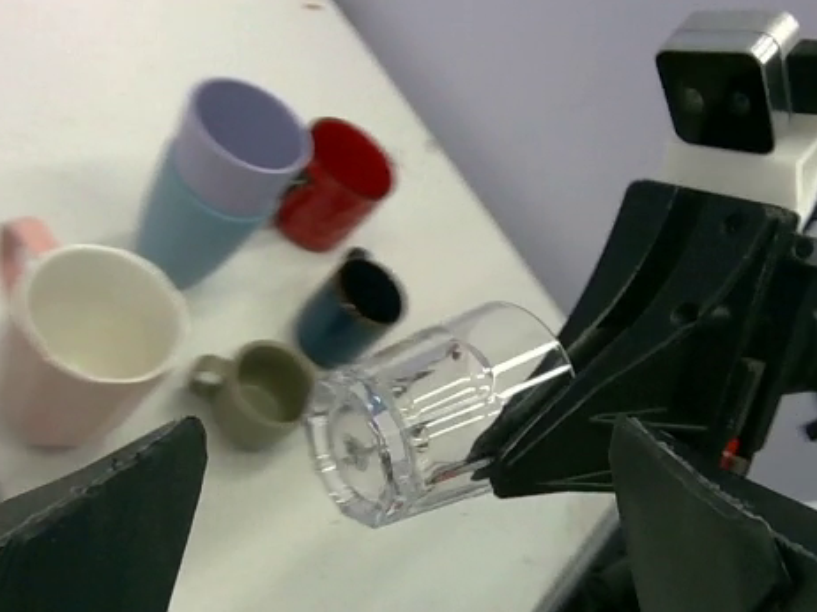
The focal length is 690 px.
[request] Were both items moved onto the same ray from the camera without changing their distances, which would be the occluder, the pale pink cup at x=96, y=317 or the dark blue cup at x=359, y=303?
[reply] The pale pink cup
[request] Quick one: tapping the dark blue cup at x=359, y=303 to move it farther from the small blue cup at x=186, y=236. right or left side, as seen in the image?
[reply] Left
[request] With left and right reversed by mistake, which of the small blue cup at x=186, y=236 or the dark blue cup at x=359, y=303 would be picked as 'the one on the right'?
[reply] The small blue cup
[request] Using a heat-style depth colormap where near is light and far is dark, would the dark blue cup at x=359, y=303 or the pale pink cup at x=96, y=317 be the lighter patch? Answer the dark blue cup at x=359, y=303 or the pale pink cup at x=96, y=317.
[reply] The pale pink cup
